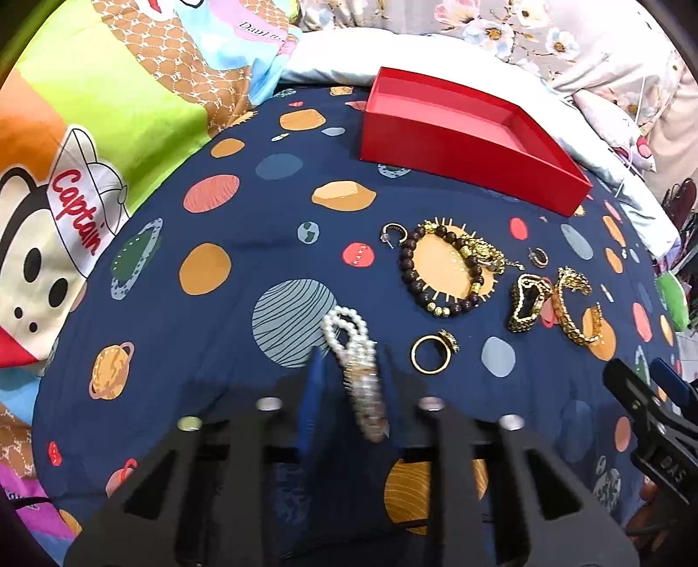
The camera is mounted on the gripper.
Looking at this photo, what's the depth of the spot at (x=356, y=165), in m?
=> 0.218 m
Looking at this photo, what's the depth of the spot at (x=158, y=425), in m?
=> 0.096 m
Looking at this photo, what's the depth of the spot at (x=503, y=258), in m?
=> 0.173 m
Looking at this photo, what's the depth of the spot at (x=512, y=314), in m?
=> 0.143 m
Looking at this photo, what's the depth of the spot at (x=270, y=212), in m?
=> 0.178 m
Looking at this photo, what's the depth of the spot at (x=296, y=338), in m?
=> 0.131 m
